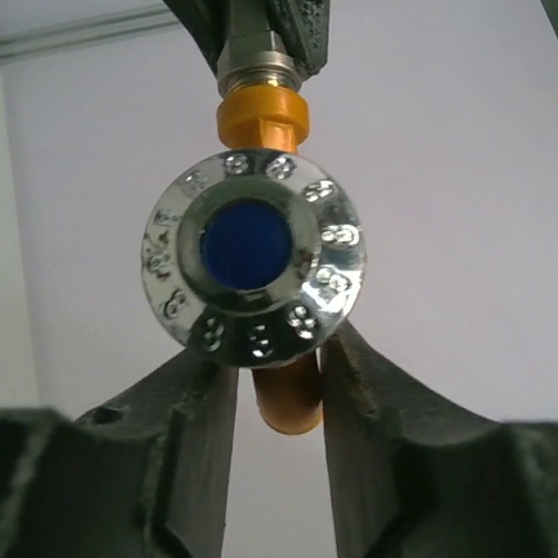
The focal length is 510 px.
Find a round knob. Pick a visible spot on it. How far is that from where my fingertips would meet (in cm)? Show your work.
Where the fingertips would meet: pixel (278, 314), depth ≈ 14.9 cm
Round knob: pixel (256, 256), depth ≈ 9.0 cm
Ahead = object depth − fingertip depth = 9.0 − 14.9 = -5.9 cm
Right of the fingertips ≈ -0.3 cm
Down from the fingertips ≈ -1.7 cm
Total distance = √(ahead² + right² + down²) = √((-5.9)² + (-0.3)² + (-1.7)²) = 6.1 cm
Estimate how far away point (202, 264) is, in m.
0.091
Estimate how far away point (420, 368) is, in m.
0.720
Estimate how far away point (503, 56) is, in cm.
85.1
